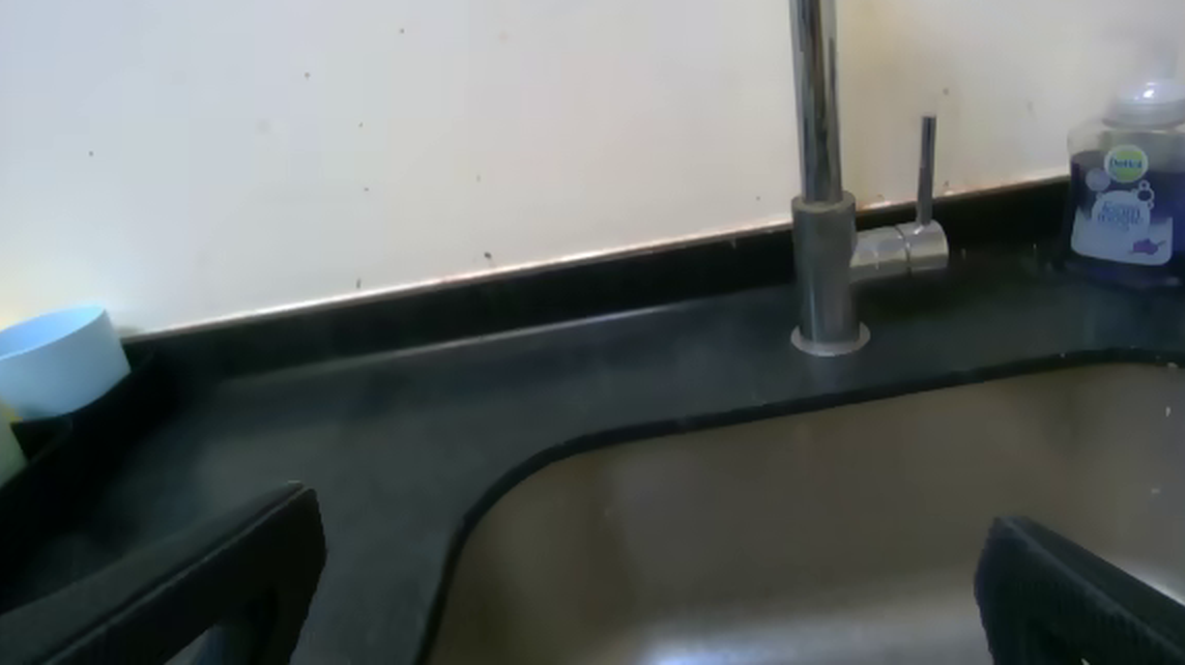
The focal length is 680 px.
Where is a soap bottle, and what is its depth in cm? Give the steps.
Location: (1146, 150)
Endpoints: (1118, 281), (1160, 79)
Span in pixels = √((1160 - 1118)² + (281 - 79)²) = 206 px
Real span ≈ 13.3 cm
Depth = focal length · real span / span in pixels = 680 · 13.3 / 206 = 43.9 cm
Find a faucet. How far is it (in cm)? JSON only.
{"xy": [844, 257], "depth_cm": 40.9}
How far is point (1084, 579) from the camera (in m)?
0.076
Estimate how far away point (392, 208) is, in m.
0.481
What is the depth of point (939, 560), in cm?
44.6
